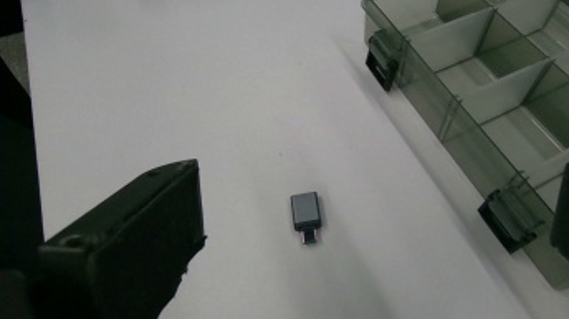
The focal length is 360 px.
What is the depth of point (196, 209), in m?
0.09
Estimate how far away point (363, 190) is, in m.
0.20
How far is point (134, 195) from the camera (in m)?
0.07
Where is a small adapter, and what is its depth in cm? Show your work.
Position in the image: (305, 200)
Opposite edges: (303, 193), (310, 244)
Size in the image = √((310 − 303)² + (244 − 193)²) = 51 px
True size ≈ 2.7 cm
Depth = focal length × true size / size in the image = 360 × 2.7 / 51 = 19.1 cm
